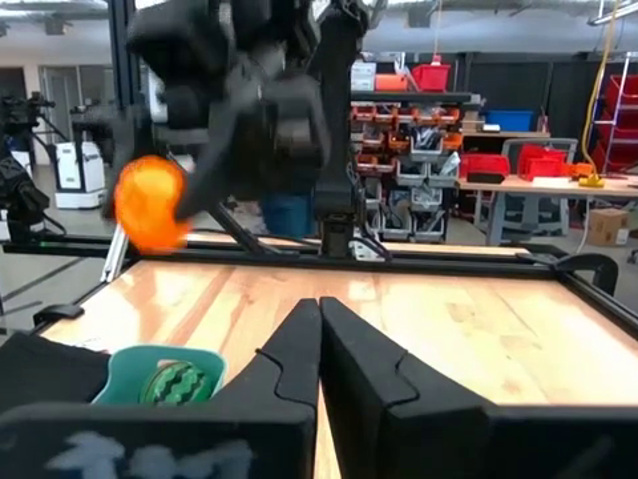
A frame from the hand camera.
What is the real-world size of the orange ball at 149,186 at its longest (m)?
Approximately 0.058m.
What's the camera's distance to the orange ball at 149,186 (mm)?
Approximately 247mm.
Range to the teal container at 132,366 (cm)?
Approximately 37.5cm.
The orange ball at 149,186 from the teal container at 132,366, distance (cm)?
Approximately 19.7cm.
